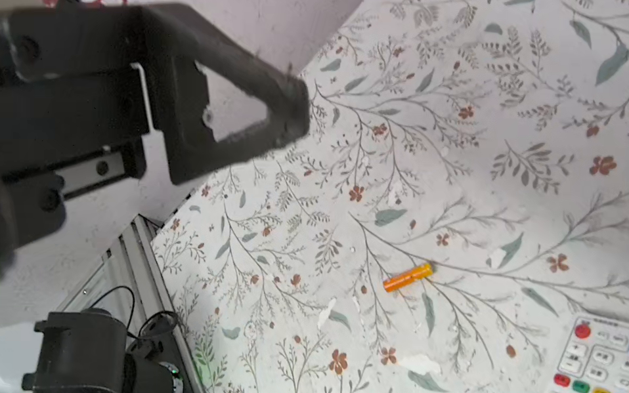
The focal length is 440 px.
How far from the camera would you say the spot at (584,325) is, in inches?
11.8 inches.
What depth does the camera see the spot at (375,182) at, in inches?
18.0 inches.
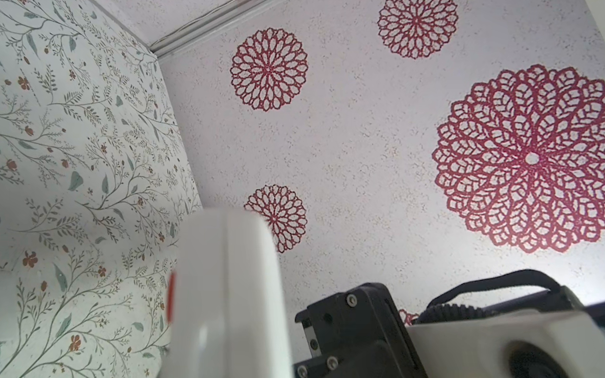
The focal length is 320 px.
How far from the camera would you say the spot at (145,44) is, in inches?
31.2 inches.
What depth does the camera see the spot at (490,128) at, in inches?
33.2 inches.
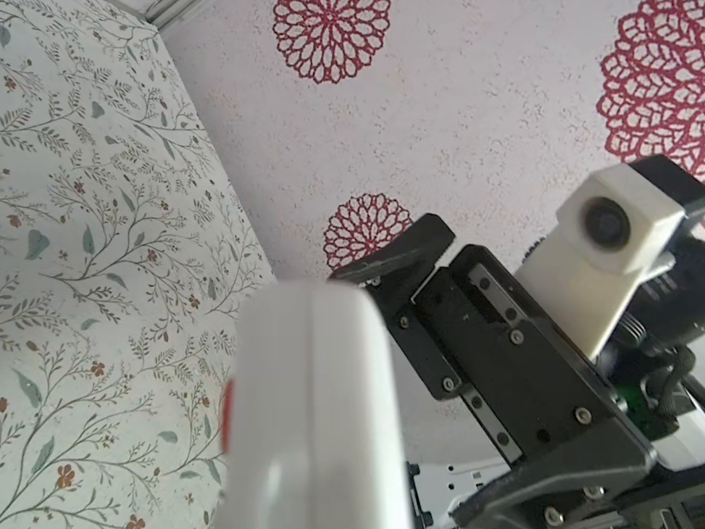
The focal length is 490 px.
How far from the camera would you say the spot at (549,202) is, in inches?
31.4 inches.
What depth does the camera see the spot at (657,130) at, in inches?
29.5 inches.
